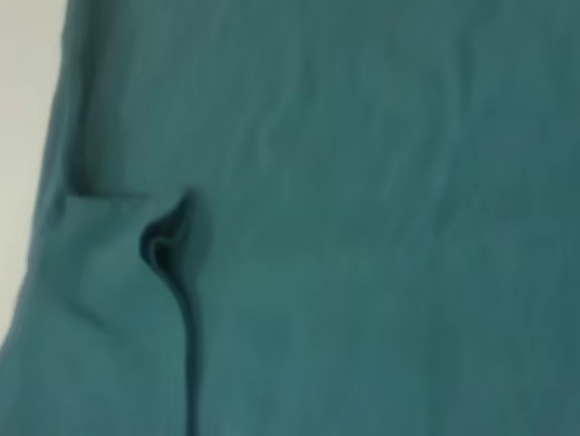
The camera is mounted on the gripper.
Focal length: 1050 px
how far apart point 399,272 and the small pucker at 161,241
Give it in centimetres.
13.2cm.
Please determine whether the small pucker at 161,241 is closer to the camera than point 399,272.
No.
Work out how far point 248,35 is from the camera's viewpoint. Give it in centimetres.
48.1cm.
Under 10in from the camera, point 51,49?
No.
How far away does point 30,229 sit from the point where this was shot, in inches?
21.6in.
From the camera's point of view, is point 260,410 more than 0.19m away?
Yes.
